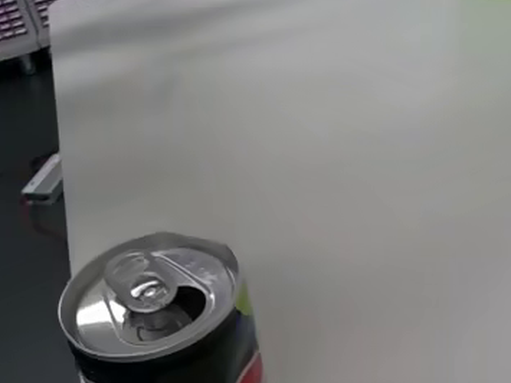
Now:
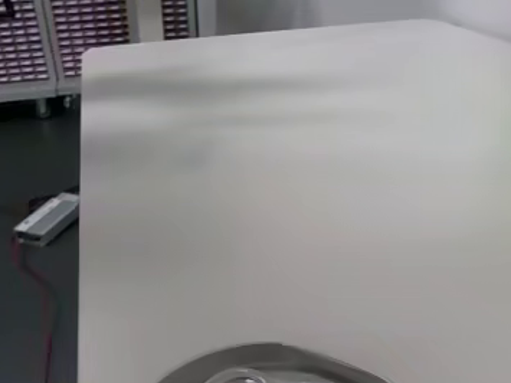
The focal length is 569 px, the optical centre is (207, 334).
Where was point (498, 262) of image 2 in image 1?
[424, 148]
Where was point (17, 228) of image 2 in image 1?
[25, 190]
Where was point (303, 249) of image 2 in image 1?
[253, 165]
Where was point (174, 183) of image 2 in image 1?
[142, 124]
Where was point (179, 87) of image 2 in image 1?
[141, 27]
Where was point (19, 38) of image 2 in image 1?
out of view
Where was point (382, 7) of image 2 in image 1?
out of view
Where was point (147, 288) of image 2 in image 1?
[123, 221]
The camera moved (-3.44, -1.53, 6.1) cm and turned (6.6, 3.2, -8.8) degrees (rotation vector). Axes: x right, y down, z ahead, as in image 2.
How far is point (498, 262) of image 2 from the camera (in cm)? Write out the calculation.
Match in image 1: (424, 148)
Lens distortion: small
Corrected for the turn = (424, 148) rotated by (-6.6, -3.2, 8.8) degrees = (403, 252)
Shift in x = 403 − 498 = -95 px
Pixels from centre = 403 − 207 = 196 px
Depth = (focal length × move right − pixels from centre × move ahead) / shift = (569 × (-3.44) − 196 × 6.1) / (-95) = (-1957.36 − 1195.6) / (-95) = -3152.96 / (-95) = 33.2 cm
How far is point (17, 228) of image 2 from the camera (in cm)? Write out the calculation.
Match in image 1: (25, 190)
Lens distortion: small
Corrected for the turn = (25, 190) rotated by (-6.6, -3.2, 8.8) degrees = (14, 228)
Shift in x = 14 − 17 = -3 px, too small to triangulate
Depth ≈ 212.8 cm
